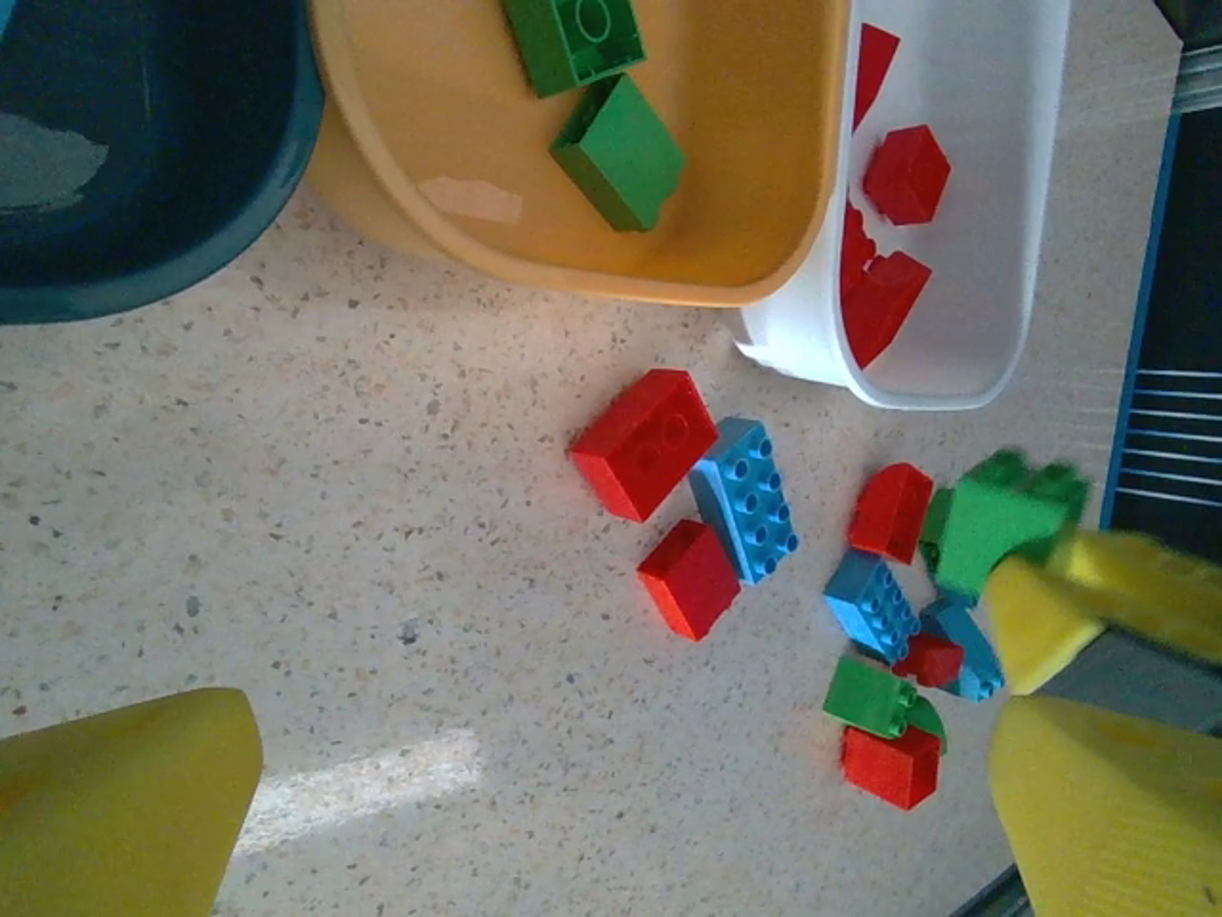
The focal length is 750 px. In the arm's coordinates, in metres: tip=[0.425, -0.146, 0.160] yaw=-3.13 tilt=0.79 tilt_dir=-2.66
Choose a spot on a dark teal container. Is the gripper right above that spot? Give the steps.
Dark teal container: pixel (136, 172)
Going straight down, the gripper lands at: (266, 523)
Error right in the picture ≈ -0.026 m
Error up in the picture ≈ 0.087 m
Picture right, in the arm's axes = (cos(yaw), sin(yaw)) = (cos(-3.13), sin(-3.13)) = (-1.000, -0.012)
Picture up, in the arm's axes = (-sin(yaw), cos(yaw)) = (0.012, -1.000)
Move = error right × picture right + error up × picture up = -0.026 × (-1.000, -0.012) + 0.087 × (0.012, -1.000) = (0.027, -0.087) m
Goal = tip + move = (0.425, -0.146) + (0.027, -0.087) = (0.452, -0.233) m
Distance to move = √(0.027² + (-0.087)²) = 0.091 m
Lined up (within 0.02 m)? 0.091 ≥ 0.02, so no
